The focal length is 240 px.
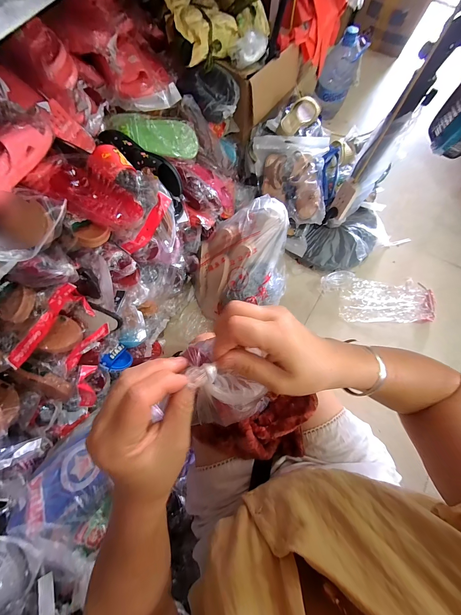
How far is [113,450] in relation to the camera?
0.15 m

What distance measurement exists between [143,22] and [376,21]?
53.45 inches

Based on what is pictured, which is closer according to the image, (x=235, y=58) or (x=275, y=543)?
(x=275, y=543)

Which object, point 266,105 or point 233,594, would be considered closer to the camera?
point 233,594

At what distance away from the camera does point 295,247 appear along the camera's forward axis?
39.39 inches

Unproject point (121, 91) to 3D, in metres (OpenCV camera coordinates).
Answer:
(-0.306, -0.607, 0.678)

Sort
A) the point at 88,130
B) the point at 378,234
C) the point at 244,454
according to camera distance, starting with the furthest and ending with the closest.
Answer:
the point at 378,234 → the point at 88,130 → the point at 244,454

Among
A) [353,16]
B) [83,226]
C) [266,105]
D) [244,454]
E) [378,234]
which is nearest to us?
[244,454]

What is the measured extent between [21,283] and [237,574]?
0.58m

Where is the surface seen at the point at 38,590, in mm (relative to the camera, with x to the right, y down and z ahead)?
(-341, 503, 428)

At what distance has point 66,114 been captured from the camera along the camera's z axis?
633mm

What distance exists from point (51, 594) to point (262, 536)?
0.48 meters

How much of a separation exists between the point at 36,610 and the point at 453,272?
5.331ft

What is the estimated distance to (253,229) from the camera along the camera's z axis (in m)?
0.80

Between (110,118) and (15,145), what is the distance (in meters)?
0.37

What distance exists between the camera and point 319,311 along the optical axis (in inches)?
38.18

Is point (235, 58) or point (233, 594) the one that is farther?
point (235, 58)

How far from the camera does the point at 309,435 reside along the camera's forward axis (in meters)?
0.45

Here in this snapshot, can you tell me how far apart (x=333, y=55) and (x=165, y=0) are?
77.7 cm

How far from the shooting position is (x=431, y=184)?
1.12 meters

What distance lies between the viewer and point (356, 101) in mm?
1376

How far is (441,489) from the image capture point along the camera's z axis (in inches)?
9.77

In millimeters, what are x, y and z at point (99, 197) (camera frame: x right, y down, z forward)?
(-285, -240, 523)
